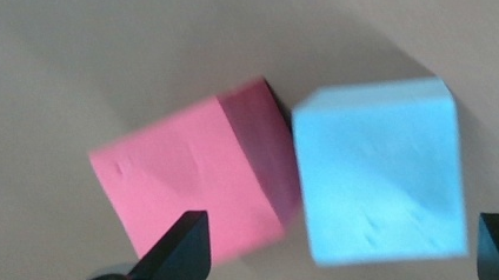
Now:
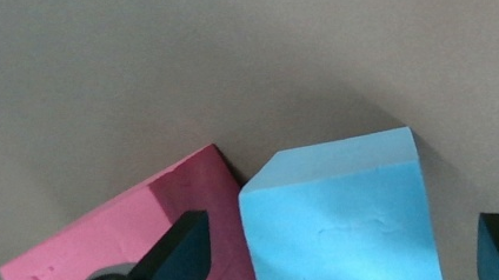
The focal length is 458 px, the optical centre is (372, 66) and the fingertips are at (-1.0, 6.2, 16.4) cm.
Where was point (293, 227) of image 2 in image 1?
[337, 147]
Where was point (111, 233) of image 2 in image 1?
[184, 138]
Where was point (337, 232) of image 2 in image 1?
[375, 155]
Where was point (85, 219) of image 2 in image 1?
[161, 124]
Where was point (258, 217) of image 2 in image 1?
[308, 134]
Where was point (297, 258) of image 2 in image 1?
[338, 175]
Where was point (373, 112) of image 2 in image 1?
[409, 62]
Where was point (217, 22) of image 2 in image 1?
out of view
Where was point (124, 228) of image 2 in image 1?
[196, 135]
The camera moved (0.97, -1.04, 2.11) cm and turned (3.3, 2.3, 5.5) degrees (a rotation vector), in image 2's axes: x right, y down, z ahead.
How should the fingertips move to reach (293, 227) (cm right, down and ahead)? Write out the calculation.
In image 1: (337, 147)
Lens distortion: small
Corrected for the turn = (337, 147) rotated by (-3.3, -2.3, -5.5) degrees = (327, 179)
Parallax in y = 179 − 227 = -48 px
Pixels from centre = 179 − 66 = 113 px
Depth = (focal length × move down − pixels from centre × move ahead) / parallax = (458 × (-1.04) − 113 × 2.11) / (-48) = (-476.32 − 238.43) / (-48) = -714.75 / (-48) = 14.9 cm
Right of the camera = (x − centre x) × depth / focal length = (293 − 372) × 14.9 / 458 = -2.6 cm
Down from the camera = (y − centre y) × depth / focal length = (227 − 66) × 14.9 / 458 = 5.2 cm
From the fingertips = (right, down, depth) − fingertips = (-2.6, 5.2, 14.9) − (-1.0, 6.2, 16.4) = (-1.6, -1.0, -1.5) cm
Between the fingers? maybe
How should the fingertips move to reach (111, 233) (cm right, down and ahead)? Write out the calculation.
In image 1: (184, 138)
Lens distortion: small
Corrected for the turn = (184, 138) rotated by (-3.3, -2.3, -5.5) degrees = (169, 186)
Parallax in x = 169 − 111 = 58 px
Pixels from centre = 169 − 372 = -203 px
Depth = (focal length × move right − pixels from centre × move ahead) / parallax = (458 × 0.97 − (-203) × 2.11) / 58 = (444.26 − (-428.33)) / 58 = 872.59 / 58 = 15.0 cm
Right of the camera ≈ -8.7 cm
Down from the camera ≈ 5.6 cm
From the fingertips = (right, down, depth) − fingertips = (-8.7, 5.6, 15.0) − (-1.0, 6.2, 16.4) = (-7.7, -0.6, -1.4) cm
Between the fingers? no
